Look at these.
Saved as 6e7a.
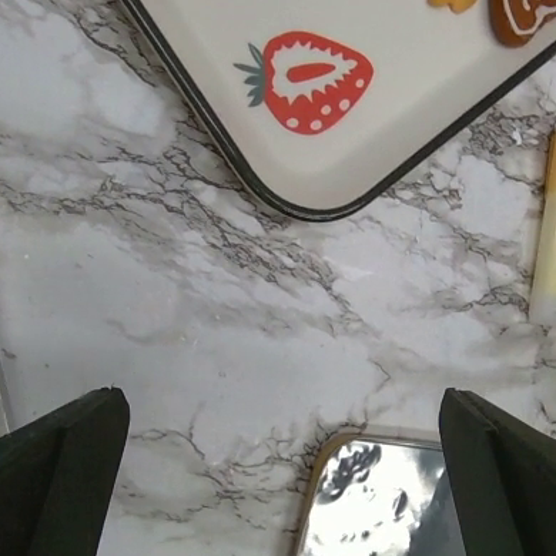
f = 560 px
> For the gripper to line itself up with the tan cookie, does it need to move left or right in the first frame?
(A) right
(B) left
A
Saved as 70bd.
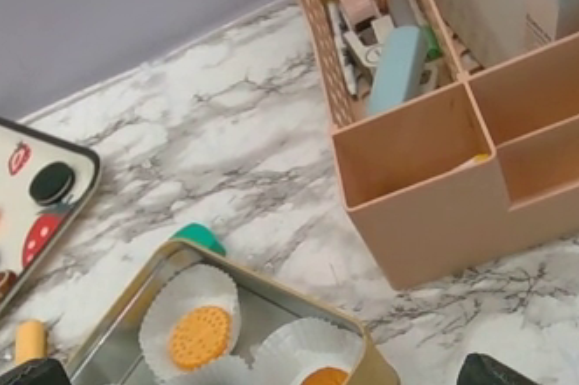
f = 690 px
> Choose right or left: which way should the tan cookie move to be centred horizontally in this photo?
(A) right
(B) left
A
